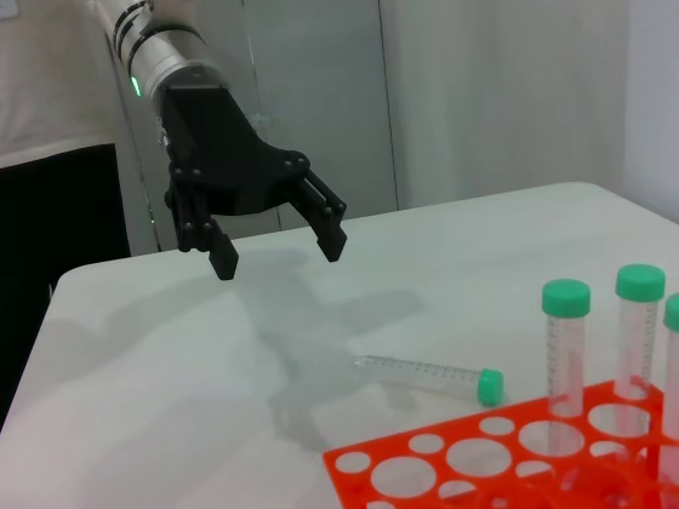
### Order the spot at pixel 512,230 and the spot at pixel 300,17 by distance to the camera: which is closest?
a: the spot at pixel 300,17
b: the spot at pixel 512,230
b: the spot at pixel 512,230

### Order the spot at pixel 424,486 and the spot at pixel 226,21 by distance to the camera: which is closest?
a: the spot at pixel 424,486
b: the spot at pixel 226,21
a: the spot at pixel 424,486

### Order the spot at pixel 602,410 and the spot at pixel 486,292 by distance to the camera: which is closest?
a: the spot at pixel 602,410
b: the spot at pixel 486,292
a: the spot at pixel 602,410

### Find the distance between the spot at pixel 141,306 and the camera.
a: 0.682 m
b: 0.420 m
a: 0.682 m

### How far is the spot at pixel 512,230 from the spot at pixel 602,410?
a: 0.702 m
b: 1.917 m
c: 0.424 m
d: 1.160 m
c: 0.424 m

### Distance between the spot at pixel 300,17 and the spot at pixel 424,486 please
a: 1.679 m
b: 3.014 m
a: 1.679 m

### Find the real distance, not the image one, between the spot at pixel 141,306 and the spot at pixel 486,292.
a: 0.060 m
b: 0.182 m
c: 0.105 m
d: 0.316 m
d: 0.316 m

